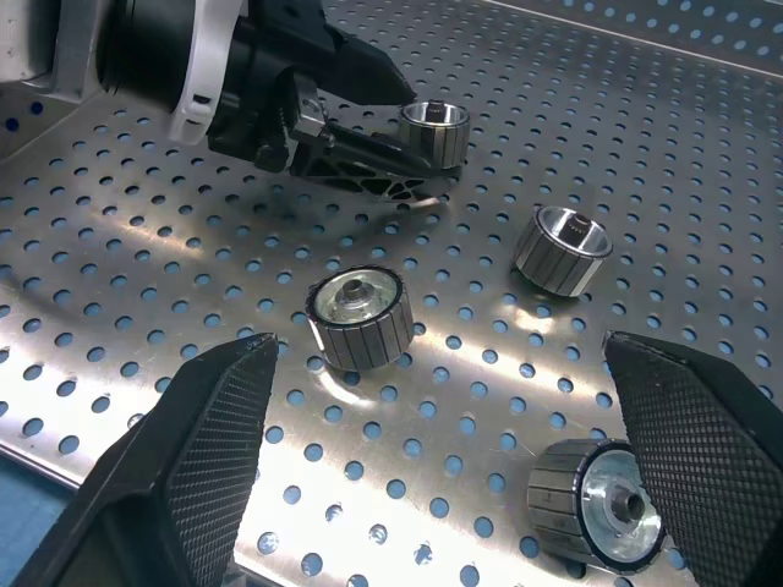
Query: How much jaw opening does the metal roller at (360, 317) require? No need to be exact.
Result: Something like 0.04 metres.
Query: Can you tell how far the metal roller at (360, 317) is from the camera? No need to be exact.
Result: Depth: 0.19 metres.
